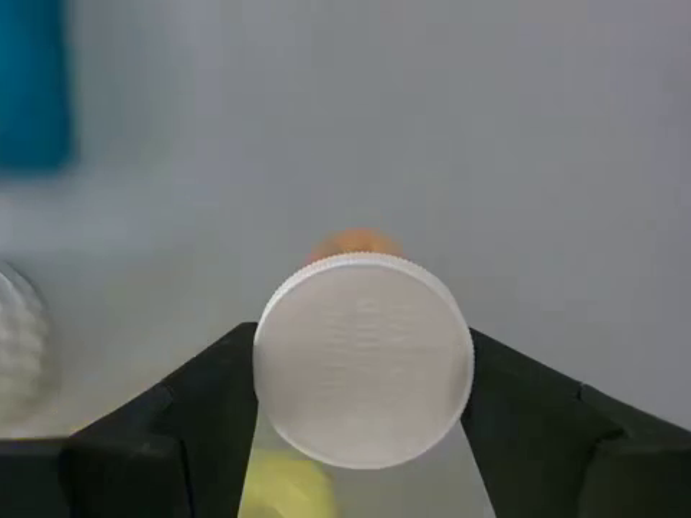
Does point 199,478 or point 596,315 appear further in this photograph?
point 596,315

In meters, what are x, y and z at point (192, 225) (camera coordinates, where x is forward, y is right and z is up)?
(0.282, -0.095, 0.021)

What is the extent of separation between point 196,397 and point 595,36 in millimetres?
246

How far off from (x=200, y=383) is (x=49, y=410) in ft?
1.04

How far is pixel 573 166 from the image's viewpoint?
230 millimetres

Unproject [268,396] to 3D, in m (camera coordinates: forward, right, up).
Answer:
(0.092, -0.016, -0.027)

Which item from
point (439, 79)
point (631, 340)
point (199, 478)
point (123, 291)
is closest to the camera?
point (199, 478)

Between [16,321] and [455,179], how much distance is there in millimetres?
286

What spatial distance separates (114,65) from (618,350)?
334 millimetres

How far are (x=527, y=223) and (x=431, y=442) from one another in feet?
0.55

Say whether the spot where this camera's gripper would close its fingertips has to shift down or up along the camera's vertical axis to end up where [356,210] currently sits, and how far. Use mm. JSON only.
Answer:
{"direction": "up", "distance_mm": 46}

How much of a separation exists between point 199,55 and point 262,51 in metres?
0.04

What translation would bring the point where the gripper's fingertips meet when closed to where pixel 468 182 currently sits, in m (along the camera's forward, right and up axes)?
(0.132, 0.059, 0.059)

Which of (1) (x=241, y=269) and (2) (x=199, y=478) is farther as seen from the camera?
(1) (x=241, y=269)

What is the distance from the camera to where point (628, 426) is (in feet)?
0.21

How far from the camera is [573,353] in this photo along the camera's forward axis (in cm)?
23.1

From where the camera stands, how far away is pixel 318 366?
0.297 feet

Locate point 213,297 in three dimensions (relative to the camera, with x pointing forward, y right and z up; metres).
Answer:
(0.279, -0.081, -0.023)

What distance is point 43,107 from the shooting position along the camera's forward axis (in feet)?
0.91

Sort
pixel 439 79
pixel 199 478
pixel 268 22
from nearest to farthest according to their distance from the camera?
pixel 199 478, pixel 439 79, pixel 268 22

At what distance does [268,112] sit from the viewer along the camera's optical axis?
268 mm

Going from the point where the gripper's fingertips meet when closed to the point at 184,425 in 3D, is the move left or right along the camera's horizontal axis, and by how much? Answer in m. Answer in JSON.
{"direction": "left", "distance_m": 0.024}

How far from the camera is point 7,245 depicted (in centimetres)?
32.1

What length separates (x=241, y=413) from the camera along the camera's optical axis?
0.276 ft

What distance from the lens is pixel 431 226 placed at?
0.809 feet

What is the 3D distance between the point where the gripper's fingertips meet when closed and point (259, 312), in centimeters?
17.1

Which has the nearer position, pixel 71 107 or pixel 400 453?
pixel 400 453
